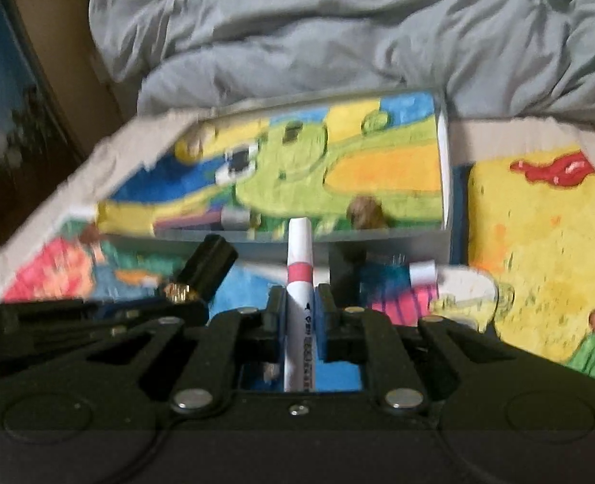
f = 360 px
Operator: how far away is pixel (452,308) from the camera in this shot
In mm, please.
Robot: 227 mm
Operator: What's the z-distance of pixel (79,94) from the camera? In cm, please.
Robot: 107.6 cm
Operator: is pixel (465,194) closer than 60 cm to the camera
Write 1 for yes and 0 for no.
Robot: 1
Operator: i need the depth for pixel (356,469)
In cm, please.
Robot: 4.4 cm
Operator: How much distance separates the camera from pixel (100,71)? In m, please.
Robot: 1.113 m
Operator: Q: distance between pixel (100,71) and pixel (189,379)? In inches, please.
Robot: 57.4 in
